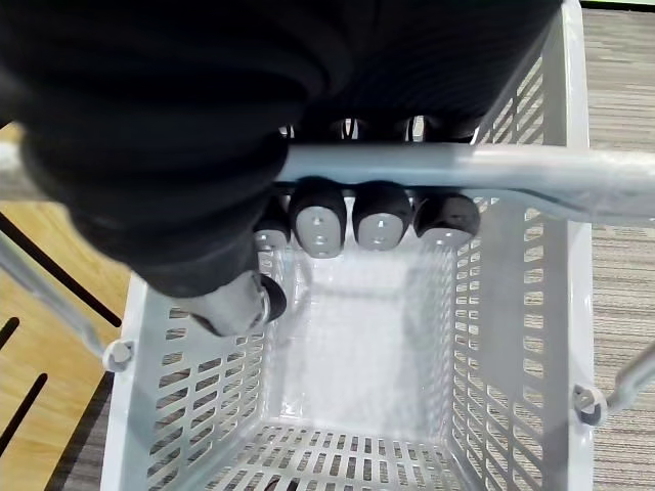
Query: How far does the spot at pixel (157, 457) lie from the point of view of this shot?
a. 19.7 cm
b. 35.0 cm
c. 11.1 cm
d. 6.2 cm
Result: a
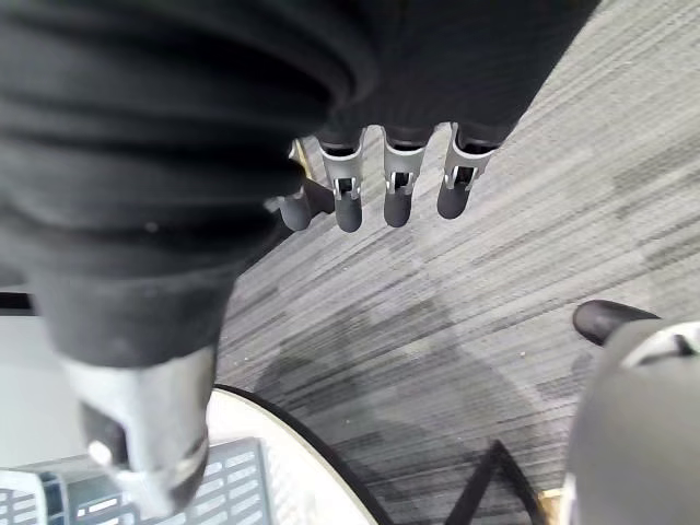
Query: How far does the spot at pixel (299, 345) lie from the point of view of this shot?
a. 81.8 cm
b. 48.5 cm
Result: a
